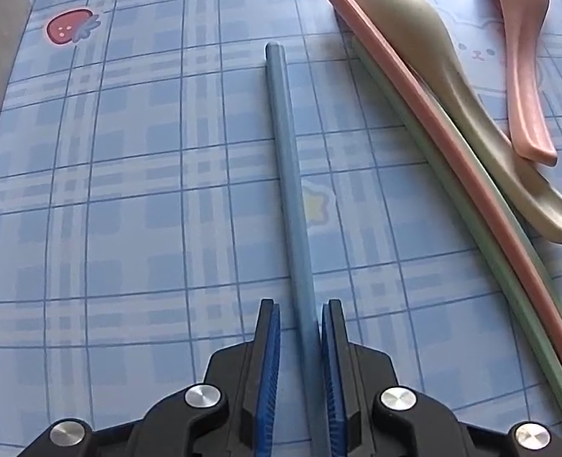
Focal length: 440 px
1. What's the distance to the point at (301,335) from the camera position?
13 cm
2. What's the camera's distance to the point at (1,6)?
15 cm
3. What's the z-distance of the point at (254,429) from the camera?
8 cm
4. Is distance camera to the point at (18,111) smaller than 40 cm?
Yes
5. How far is the point at (238,114) from me, looking through this camera?
16 cm
6. In this picture, how far from the camera is the point at (187,197)?
15 cm
